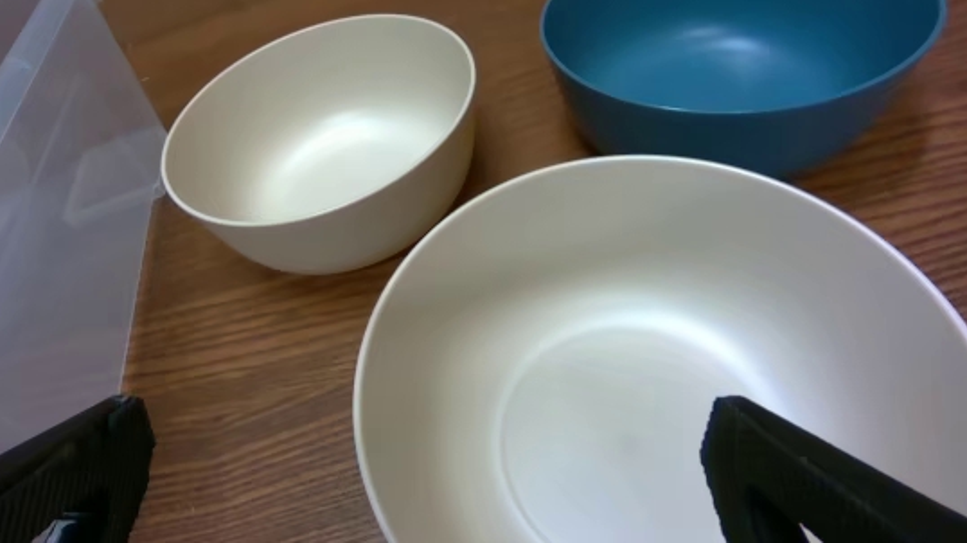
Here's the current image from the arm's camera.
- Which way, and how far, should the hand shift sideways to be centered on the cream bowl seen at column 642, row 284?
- Roughly 9.3cm right for the cream bowl seen at column 642, row 284.
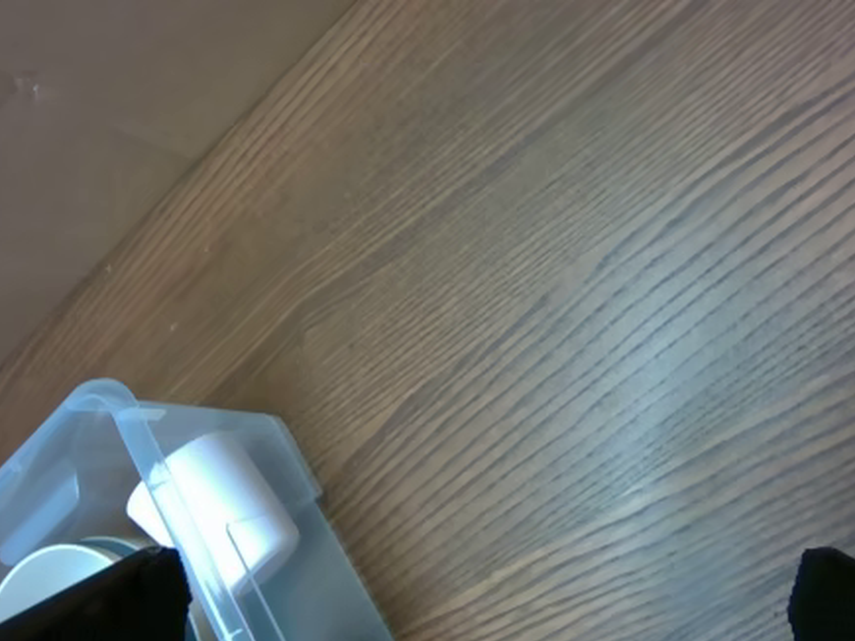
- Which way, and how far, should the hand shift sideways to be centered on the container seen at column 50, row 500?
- Roughly 26.4cm left for the container seen at column 50, row 500.
